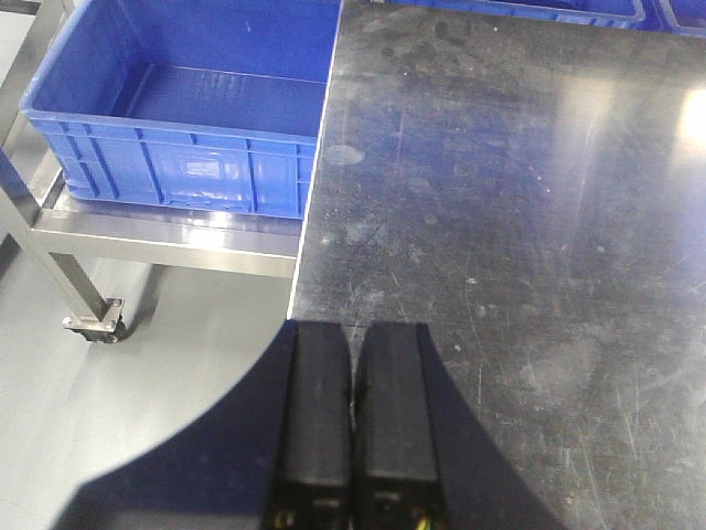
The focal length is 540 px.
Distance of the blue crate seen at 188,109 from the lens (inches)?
36.6in
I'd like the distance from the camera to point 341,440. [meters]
0.084m
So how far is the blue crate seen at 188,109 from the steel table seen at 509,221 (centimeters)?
74.1cm
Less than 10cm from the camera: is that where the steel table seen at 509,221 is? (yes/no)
no
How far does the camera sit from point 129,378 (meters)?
1.095m
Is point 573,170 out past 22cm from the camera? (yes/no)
yes
